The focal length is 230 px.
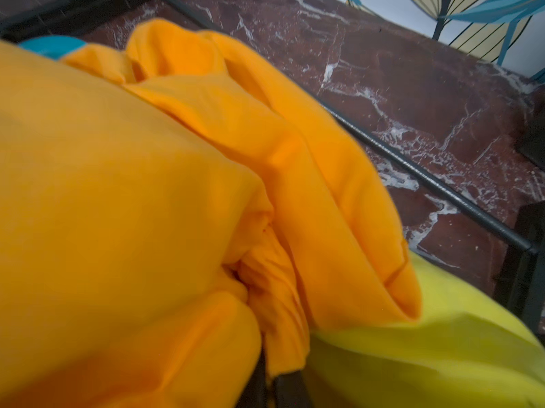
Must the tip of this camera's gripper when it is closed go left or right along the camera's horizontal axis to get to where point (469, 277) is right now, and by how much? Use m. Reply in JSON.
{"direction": "right", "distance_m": 0.201}

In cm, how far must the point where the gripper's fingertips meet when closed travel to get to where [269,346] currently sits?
2.9

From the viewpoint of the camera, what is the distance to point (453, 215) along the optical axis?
261 millimetres

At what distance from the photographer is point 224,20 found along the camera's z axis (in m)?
0.337

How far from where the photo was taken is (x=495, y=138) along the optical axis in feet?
1.017

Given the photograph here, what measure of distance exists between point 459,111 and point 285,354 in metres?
0.391

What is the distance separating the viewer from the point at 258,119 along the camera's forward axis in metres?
0.084

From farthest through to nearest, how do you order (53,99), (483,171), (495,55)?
(495,55)
(483,171)
(53,99)

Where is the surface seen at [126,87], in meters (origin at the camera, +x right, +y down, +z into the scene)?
(-0.048, -0.036, 0.073)

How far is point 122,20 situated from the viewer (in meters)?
0.314

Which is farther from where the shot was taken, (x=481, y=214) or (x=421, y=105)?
(x=421, y=105)

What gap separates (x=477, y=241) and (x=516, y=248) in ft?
0.106

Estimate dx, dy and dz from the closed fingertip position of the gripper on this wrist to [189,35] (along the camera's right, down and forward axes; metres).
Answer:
(-0.036, -0.120, 0.005)

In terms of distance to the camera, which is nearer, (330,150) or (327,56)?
(330,150)

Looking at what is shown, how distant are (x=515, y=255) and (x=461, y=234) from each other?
49 millimetres

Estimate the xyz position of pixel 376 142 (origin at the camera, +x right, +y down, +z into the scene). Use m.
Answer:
(0.126, -0.070, 0.281)

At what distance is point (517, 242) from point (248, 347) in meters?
0.310

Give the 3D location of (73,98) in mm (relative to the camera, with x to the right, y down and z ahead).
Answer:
(-53, -26, 59)

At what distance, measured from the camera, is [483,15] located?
35.8 centimetres

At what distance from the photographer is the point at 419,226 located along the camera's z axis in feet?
0.827

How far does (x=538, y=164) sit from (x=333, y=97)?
265 mm

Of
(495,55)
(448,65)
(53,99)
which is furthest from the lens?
(495,55)

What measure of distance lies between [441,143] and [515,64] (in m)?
0.253

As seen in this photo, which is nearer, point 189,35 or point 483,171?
point 189,35

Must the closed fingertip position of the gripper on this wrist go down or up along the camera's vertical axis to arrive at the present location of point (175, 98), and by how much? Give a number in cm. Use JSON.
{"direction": "up", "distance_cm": 8.2}

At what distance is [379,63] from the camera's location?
0.339 metres

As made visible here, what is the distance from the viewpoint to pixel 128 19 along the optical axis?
12.46 inches
